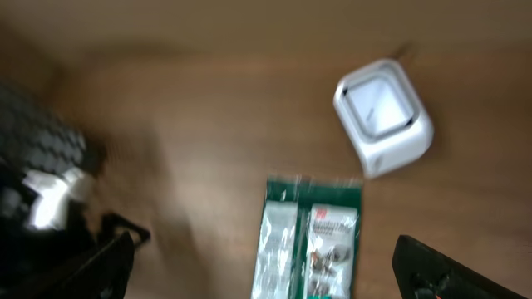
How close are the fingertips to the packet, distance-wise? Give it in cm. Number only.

30.0

